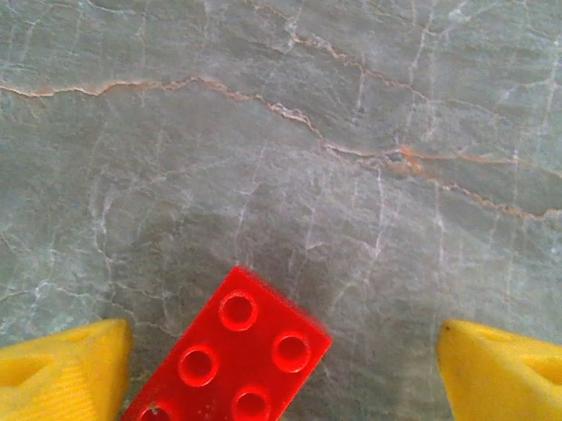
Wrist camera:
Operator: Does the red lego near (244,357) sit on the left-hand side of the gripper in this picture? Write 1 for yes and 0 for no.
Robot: 1
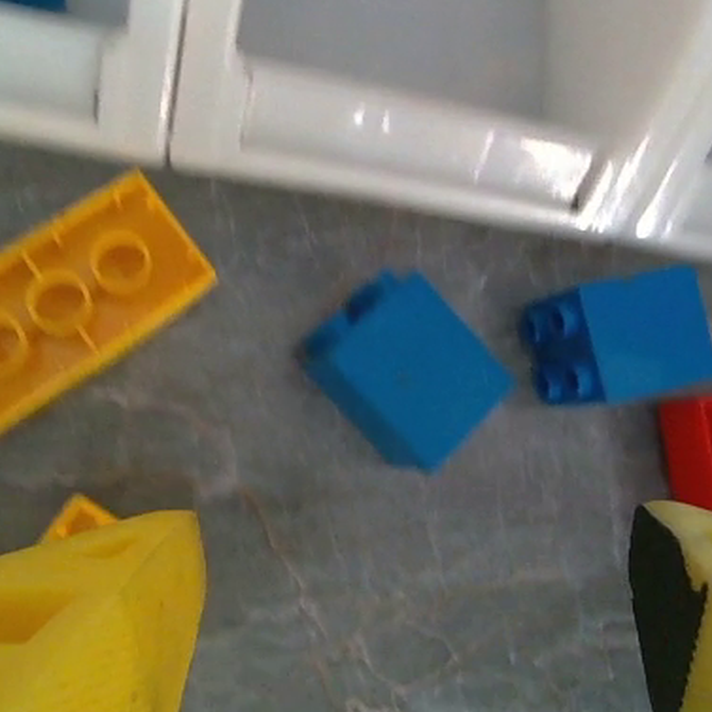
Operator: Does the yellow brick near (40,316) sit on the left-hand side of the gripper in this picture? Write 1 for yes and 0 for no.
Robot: 1
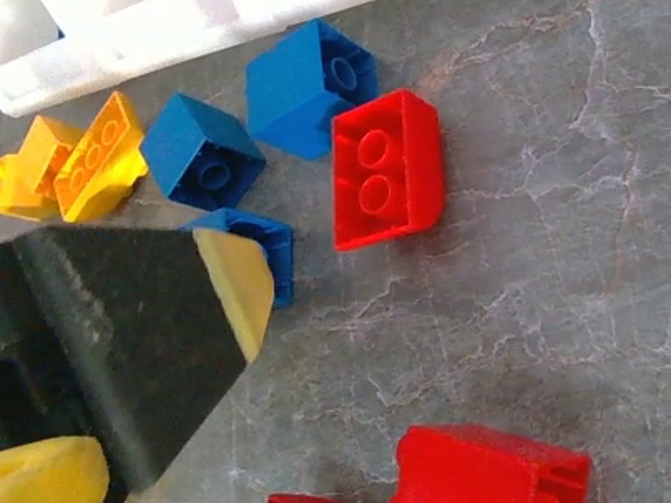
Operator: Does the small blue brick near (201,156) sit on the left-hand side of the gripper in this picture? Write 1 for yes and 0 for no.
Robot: 1
